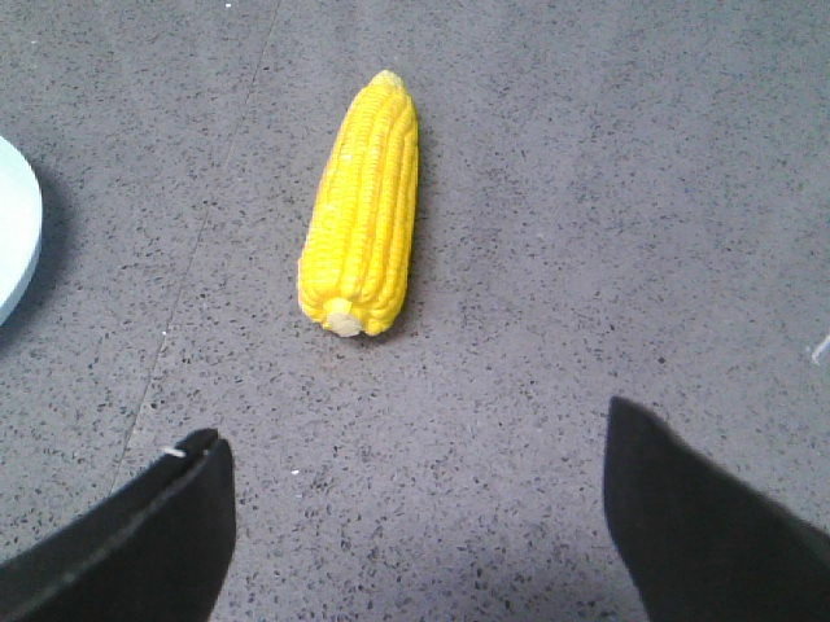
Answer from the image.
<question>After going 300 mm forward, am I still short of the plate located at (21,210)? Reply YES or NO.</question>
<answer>NO.</answer>
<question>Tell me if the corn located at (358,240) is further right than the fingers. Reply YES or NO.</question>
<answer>NO.</answer>
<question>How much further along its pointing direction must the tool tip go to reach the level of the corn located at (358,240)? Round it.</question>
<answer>Around 18 cm.</answer>
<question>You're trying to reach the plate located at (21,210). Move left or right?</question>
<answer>Left.</answer>
